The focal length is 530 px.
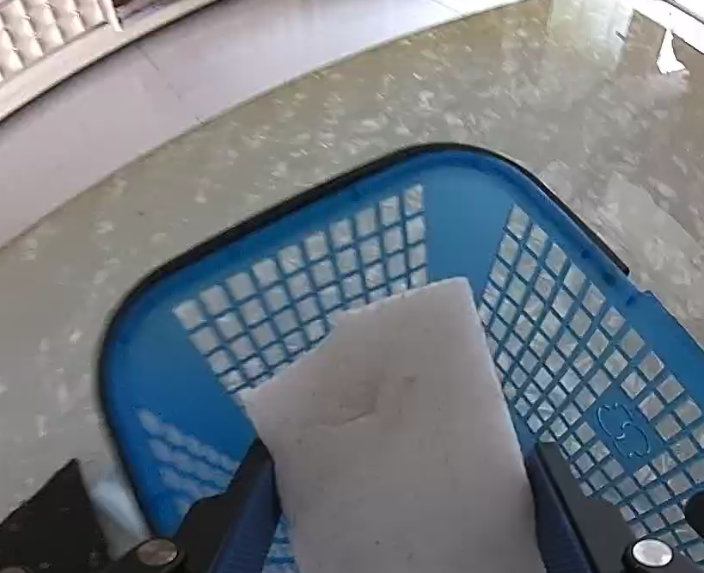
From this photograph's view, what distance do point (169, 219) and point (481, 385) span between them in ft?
1.06

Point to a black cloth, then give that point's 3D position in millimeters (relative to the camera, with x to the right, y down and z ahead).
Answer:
(48, 523), at (-175, 130, 240)

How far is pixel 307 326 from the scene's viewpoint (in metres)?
0.22

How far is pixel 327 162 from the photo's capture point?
0.39 m

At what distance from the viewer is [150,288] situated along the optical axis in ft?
0.57

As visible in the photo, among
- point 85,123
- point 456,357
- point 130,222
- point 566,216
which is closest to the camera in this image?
point 456,357

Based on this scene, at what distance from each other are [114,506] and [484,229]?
0.778 ft

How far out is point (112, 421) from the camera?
15.0 centimetres

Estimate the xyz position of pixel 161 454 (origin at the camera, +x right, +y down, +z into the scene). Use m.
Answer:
(-0.062, 0.052, 0.154)

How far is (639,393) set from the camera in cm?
17.1

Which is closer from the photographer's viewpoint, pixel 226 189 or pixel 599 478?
pixel 599 478

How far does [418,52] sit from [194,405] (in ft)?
1.29

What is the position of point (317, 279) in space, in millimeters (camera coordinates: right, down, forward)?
(-14, -3, 211)

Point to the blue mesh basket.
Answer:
(574,295)

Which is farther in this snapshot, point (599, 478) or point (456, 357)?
point (599, 478)

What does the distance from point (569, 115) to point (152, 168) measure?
0.35m

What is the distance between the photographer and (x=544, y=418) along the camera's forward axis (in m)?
0.24

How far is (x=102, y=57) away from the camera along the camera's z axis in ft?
4.30

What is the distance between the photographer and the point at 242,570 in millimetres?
74
